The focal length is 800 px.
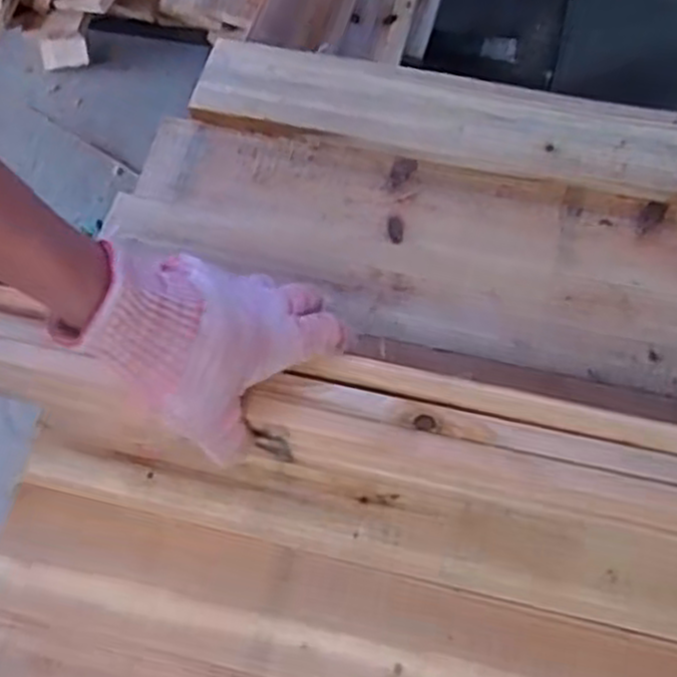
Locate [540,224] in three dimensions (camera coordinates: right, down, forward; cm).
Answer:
(14.4, -8.2, 56.0)

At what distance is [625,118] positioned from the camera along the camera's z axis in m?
0.557

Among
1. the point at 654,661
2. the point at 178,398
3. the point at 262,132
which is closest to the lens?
the point at 178,398

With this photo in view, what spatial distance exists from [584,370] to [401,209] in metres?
0.172

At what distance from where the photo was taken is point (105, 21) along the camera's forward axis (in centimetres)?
96.0

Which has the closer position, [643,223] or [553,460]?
[553,460]

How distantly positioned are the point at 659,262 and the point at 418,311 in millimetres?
172

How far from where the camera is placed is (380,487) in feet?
1.664

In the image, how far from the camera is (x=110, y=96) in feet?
3.869

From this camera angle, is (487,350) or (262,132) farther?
(262,132)

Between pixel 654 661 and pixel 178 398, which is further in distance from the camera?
pixel 654 661

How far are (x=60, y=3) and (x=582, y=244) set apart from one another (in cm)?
63.8

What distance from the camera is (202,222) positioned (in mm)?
584

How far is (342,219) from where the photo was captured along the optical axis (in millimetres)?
579

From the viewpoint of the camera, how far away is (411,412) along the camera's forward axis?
455mm

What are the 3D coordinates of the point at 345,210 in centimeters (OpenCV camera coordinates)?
(0.5, -9.4, 58.1)

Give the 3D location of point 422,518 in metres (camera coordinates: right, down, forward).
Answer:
(0.052, 0.109, 0.500)

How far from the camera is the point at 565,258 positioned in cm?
54.9

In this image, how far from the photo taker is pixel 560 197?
564 millimetres

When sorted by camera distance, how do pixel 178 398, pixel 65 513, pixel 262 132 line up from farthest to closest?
pixel 262 132 → pixel 65 513 → pixel 178 398

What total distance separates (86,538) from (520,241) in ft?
1.127

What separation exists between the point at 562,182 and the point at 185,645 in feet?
1.282

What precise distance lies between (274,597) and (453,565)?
0.358ft
